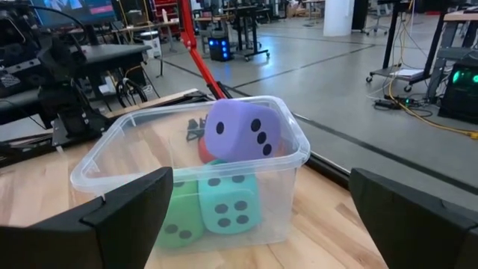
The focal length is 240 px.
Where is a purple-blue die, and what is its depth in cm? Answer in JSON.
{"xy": [243, 123], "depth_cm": 30.1}
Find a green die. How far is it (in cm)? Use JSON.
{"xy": [181, 231], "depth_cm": 30.1}
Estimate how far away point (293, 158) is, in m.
0.24
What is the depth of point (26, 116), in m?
0.83
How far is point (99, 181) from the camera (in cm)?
23.6
